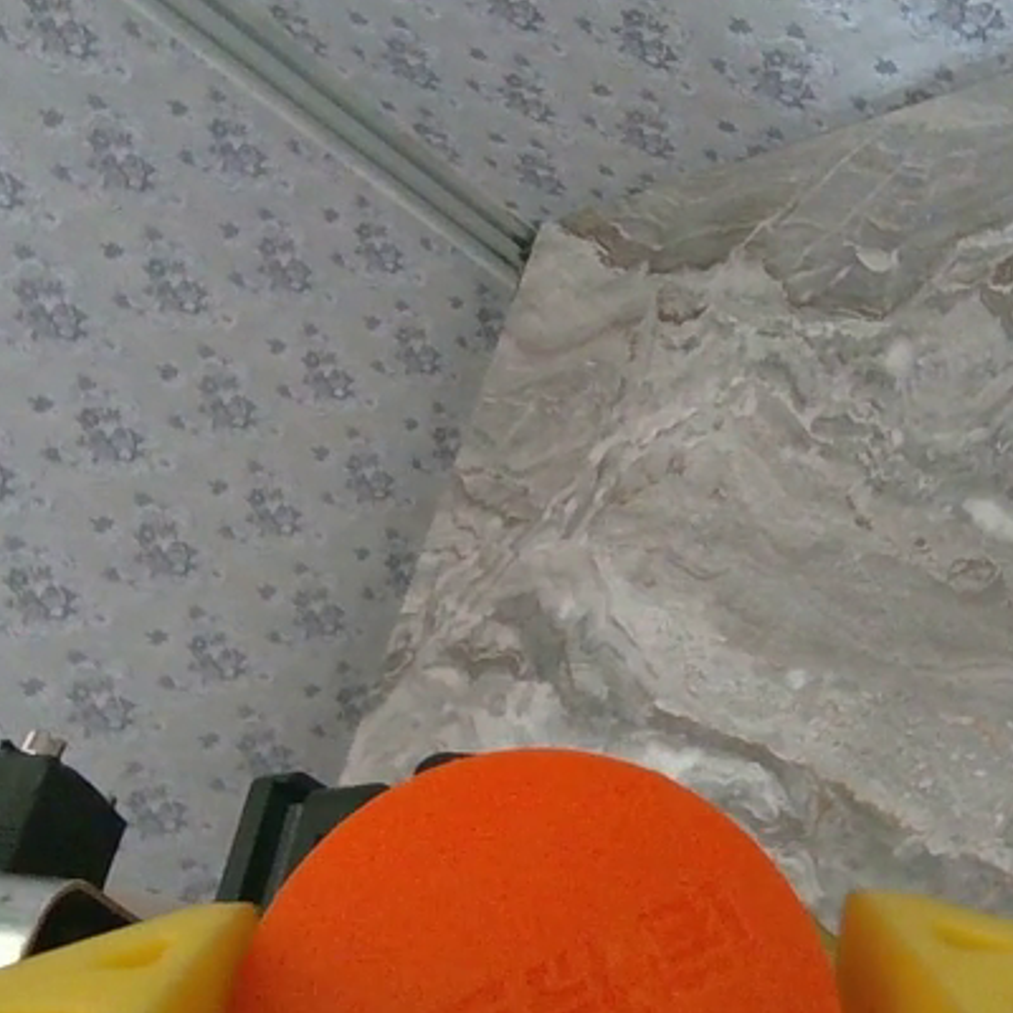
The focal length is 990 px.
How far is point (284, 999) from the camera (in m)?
0.080
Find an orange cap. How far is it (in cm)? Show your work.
Position in the image: (533, 968)
Edges: (244, 963), (829, 963)
Span in the image = 829 - 244 = 585 px
Real span ~ 4.8 cm
Depth = focal length * real span / span in the image = 990 * 4.8 / 585 = 8.1 cm
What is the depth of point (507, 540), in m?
0.684
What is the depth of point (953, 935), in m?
0.081
